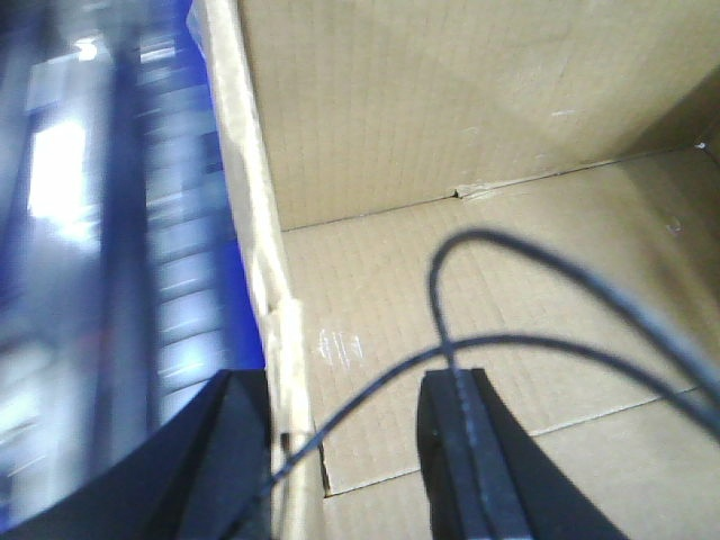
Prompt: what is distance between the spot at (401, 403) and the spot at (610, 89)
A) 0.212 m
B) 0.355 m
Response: A)

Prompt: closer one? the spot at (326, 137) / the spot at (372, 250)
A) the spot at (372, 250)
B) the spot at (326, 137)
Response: B)

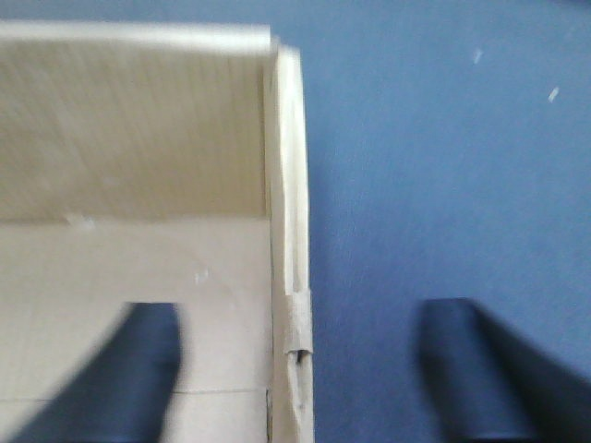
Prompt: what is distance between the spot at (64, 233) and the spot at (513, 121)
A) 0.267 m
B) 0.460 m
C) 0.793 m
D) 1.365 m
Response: B)

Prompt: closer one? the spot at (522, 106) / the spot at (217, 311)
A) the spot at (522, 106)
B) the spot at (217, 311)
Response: B)

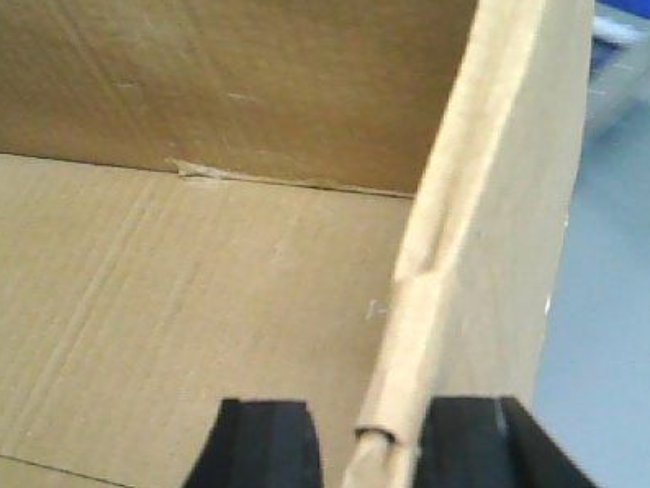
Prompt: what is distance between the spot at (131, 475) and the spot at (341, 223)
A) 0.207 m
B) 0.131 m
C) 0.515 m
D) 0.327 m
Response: B)

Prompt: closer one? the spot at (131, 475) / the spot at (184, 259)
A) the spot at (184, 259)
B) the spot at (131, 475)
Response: B)

